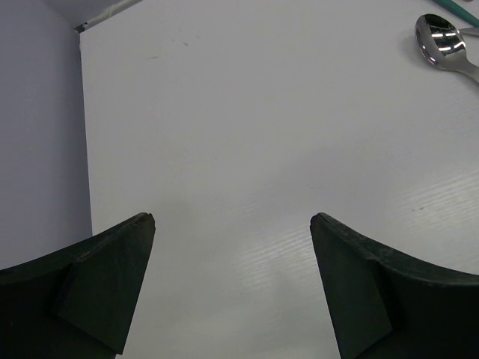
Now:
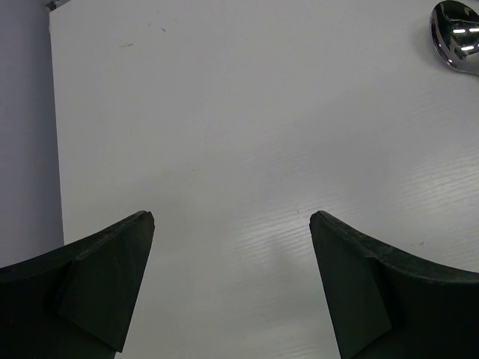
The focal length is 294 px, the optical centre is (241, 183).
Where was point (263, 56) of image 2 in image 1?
[275, 62]
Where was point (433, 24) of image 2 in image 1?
[418, 31]
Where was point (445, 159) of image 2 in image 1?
[436, 138]
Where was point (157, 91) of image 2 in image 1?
[181, 94]
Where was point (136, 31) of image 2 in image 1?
[161, 46]
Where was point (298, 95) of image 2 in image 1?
[307, 92]
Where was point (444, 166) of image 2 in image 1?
[435, 143]
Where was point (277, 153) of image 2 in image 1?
[291, 141]
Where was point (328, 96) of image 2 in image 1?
[333, 92]
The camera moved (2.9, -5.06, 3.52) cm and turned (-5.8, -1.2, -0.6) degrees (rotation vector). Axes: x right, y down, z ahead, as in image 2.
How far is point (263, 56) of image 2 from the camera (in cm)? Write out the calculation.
In image 1: (275, 62)
Lens distortion: small
Corrected for the turn = (275, 62) rotated by (5.8, 1.2, 0.6) degrees = (285, 26)
Parallax in y = 26 − 56 = -30 px
Pixels from centre = 26 − 183 = -157 px
Depth = (focal length × move down − pixels from centre × move ahead) ÷ parallax = (294 × (-5.06) − (-157) × 3.52) ÷ (-30) = (-1487.64 − (-552.64)) ÷ (-30) = -935 ÷ (-30) = 31.2 cm
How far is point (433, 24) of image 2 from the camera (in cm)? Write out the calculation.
In image 1: (418, 31)
Lens distortion: small
Corrected for the turn = (418, 31) rotated by (5.8, 1.2, 0.6) degrees = (440, -9)
Parallax in y = -9 − 24 = -33 px
Pixels from centre = -9 − 183 = -192 px
Depth = (focal length × move down − pixels from centre × move ahead) ÷ parallax = (294 × (-5.06) − (-192) × 3.52) ÷ (-33) = (-1487.64 − (-675.84)) ÷ (-33) = -811.8 ÷ (-33) = 24.6 cm
